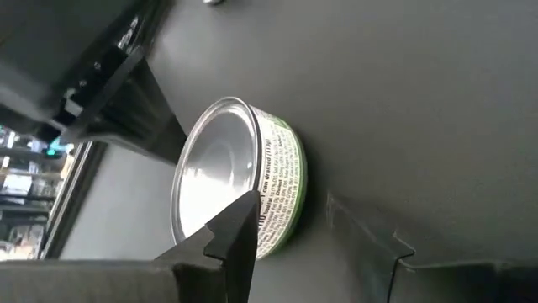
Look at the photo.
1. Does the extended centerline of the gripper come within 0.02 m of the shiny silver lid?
No
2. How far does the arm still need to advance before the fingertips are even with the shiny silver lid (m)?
0.031 m
